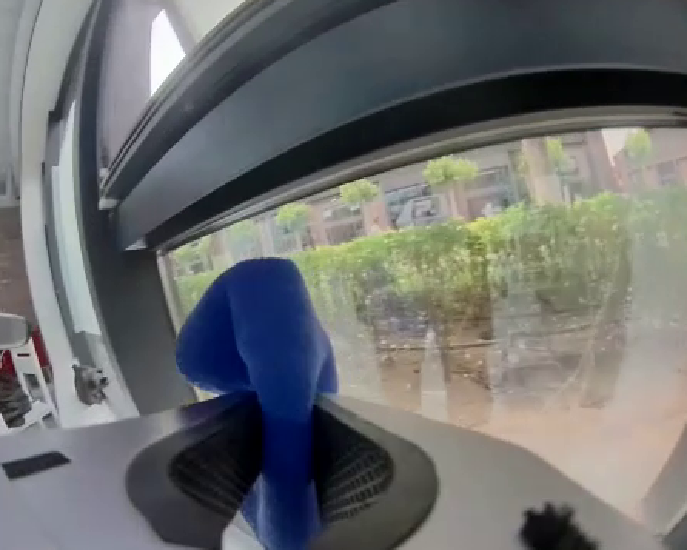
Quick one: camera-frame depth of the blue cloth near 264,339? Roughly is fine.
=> 0.09 meters
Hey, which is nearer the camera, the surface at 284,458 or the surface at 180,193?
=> The surface at 284,458
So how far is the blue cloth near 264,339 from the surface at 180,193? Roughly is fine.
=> 0.17 meters
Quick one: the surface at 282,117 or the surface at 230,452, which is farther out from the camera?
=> The surface at 282,117
